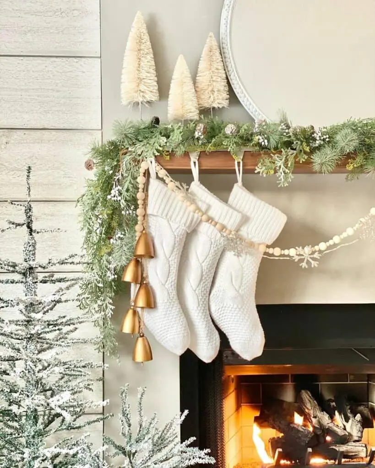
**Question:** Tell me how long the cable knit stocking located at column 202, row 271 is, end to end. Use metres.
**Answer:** About 0.42 meters, I think.

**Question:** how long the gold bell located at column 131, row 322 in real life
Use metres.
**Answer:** Roughly 0.07 meters.

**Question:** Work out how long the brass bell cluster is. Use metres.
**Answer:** Best guess, 0.33 meters.

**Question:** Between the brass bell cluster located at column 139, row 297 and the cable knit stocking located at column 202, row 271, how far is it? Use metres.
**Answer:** The distance is about 0.18 meters.

